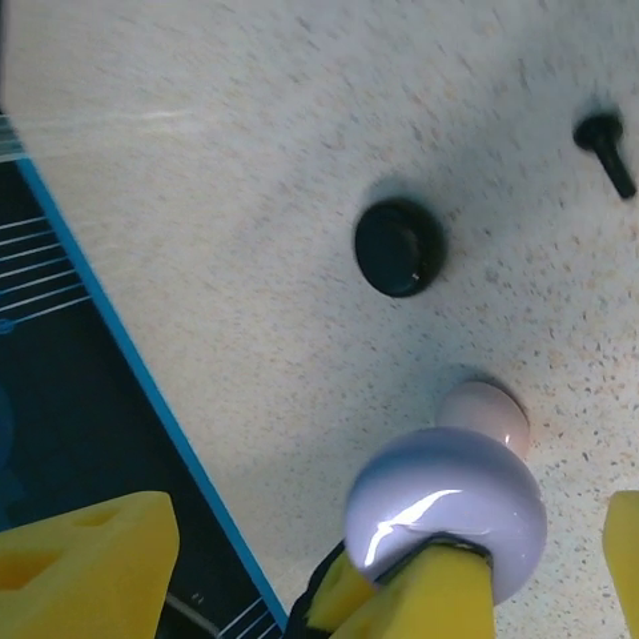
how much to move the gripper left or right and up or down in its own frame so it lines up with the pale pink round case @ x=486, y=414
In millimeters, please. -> Right 47 millimeters, down 74 millimeters.
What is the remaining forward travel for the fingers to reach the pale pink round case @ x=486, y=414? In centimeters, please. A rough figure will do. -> 13 centimeters.
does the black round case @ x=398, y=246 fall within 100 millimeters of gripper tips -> No.
